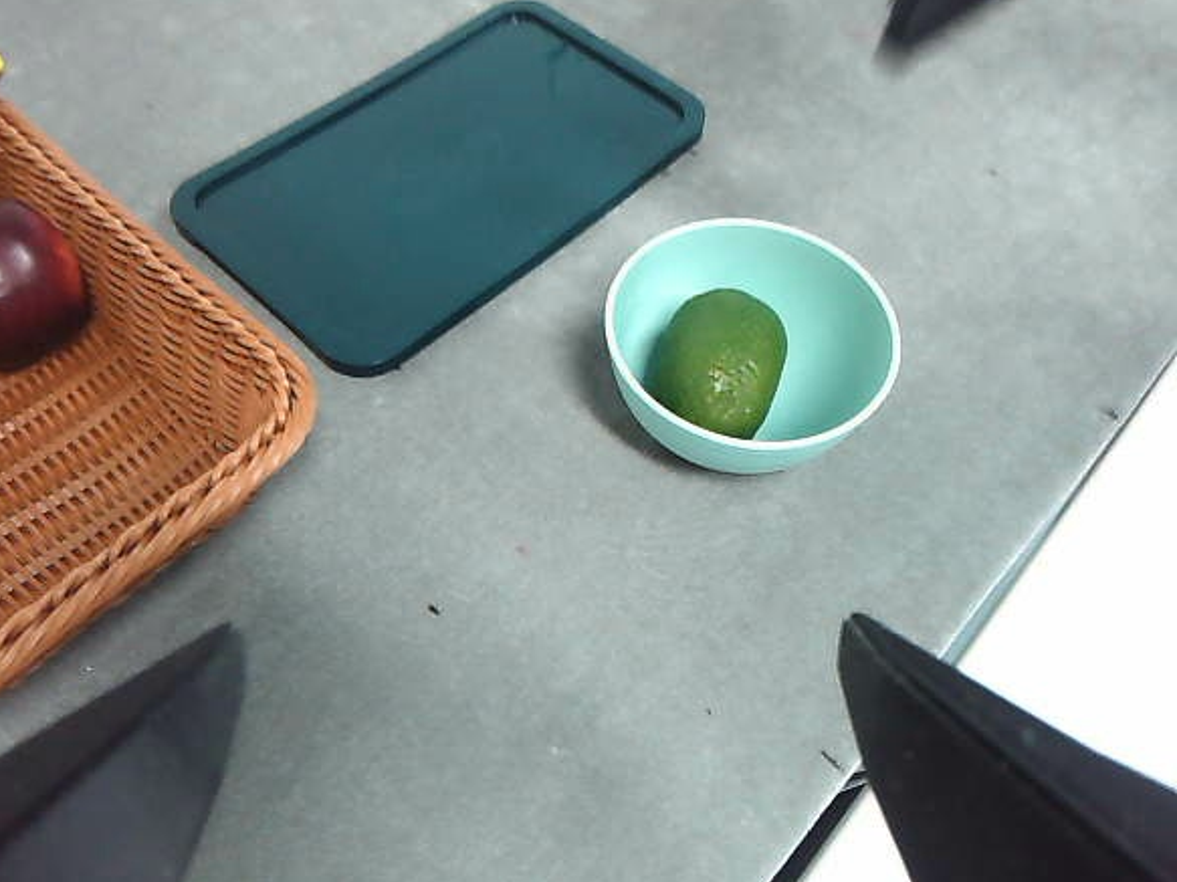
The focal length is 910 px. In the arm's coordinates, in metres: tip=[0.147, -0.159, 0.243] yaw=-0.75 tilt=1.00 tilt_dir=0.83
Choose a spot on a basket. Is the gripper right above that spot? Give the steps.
Basket: pixel (77, 465)
Where the gripper would land: below the image
Offset right in the image ≈ -0.199 m
Offset up in the image ≈ 0.168 m
Image right, in the arm's axes = (cos(yaw), sin(yaw)) = (cos(-0.75), sin(-0.75)) = (0.732, -0.682)
Image up, in the arm's axes = (-sin(yaw), cos(yaw)) = (0.682, 0.732)
Move = offset right * image right + offset up * image up = -0.199 * (0.732, -0.682) + 0.168 * (0.682, 0.732) = (-0.031, 0.259) m
New position = tip + move = (0.147, -0.159) + (-0.031, 0.259) = (0.116, 0.100) m
Length of the move = sqrt((-0.031)^2 + 0.259^2) = 0.261 m
Lined up (within 0.02 m)? 0.261 >= 0.02, so no
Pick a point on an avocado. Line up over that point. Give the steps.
Avocado: pixel (717, 362)
Where the gripper would land: below the image
Offset right in the image ≈ 0.068 m
Offset up in the image ≈ 0.197 m
Image right, in the arm's axes = (cos(yaw), sin(yaw)) = (cos(-0.75), sin(-0.75)) = (0.732, -0.682)
Image up, in the arm's axes = (-sin(yaw), cos(yaw)) = (0.682, 0.732)
Move = offset right * image right + offset up * image up = 0.068 * (0.732, -0.682) + 0.197 * (0.682, 0.732) = (0.184, 0.098) m
New position = tip + move = (0.147, -0.159) + (0.184, 0.098) = (0.331, -0.061) m
Length of the move = sqrt(0.184^2 + 0.098^2) = 0.208 m
Lined up to begin with (within 0.02 m)? 0.208 >= 0.02, so no
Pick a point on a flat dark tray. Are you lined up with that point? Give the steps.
Flat dark tray: pixel (439, 178)
Where the gripper would land: below the image
Offset right in the image ≈ -0.060 m
Offset up in the image ≈ 0.352 m
Image right, in the arm's axes = (cos(yaw), sin(yaw)) = (cos(-0.75), sin(-0.75)) = (0.732, -0.682)
Image up, in the arm's axes = (-sin(yaw), cos(yaw)) = (0.682, 0.732)
Move = offset right * image right + offset up * image up = -0.060 * (0.732, -0.682) + 0.352 * (0.682, 0.732) = (0.196, 0.299) m
New position = tip + move = (0.147, -0.159) + (0.196, 0.299) = (0.343, 0.140) m
Length of the move = sqrt(0.196^2 + 0.299^2) = 0.358 m
Lined up (within 0.02 m)? 0.358 >= 0.02, so no
